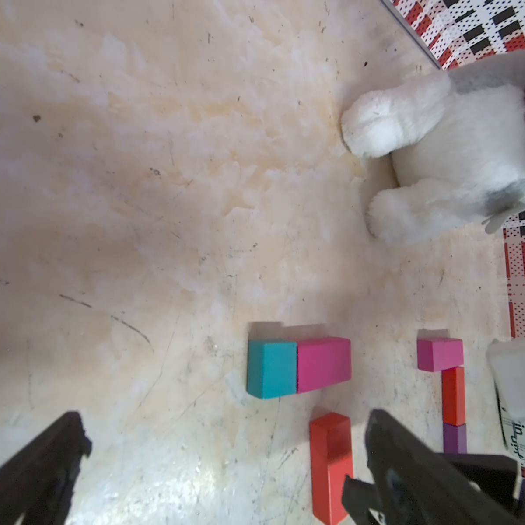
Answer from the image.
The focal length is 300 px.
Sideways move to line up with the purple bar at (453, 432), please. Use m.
It's 0.261 m to the right.
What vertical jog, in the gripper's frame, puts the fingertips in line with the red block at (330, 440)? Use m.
The up/down move of the end effector in its own frame that lines it up with the red block at (330, 440) is 0.109 m down.
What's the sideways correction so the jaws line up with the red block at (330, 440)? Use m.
Approximately 0.076 m to the right.
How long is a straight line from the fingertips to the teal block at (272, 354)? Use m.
About 0.086 m.
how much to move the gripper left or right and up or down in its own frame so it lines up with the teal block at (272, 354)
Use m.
You'd move 0.030 m to the right and 0.038 m down.
